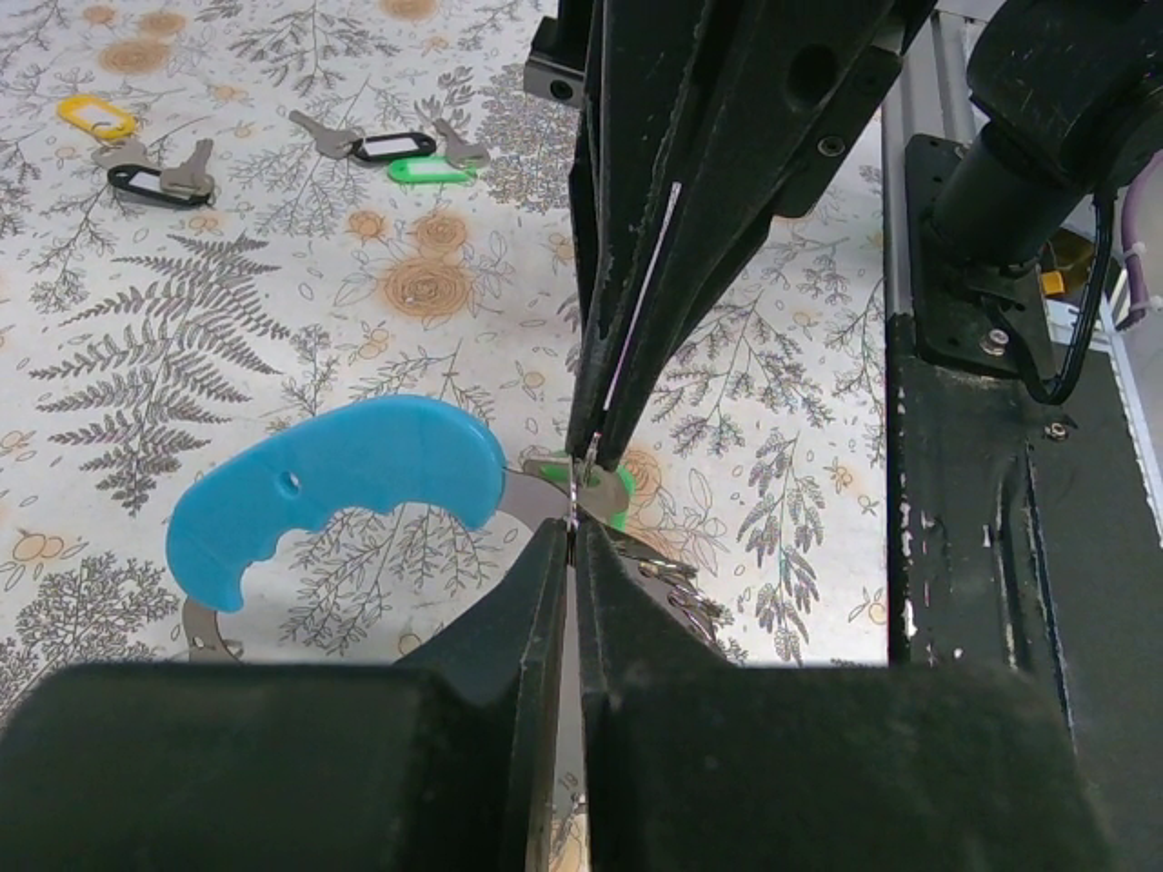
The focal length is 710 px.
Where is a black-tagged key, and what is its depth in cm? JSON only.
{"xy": [393, 146], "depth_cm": 39.9}
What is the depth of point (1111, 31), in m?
0.282
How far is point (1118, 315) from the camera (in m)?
0.394
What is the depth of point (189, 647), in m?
0.242
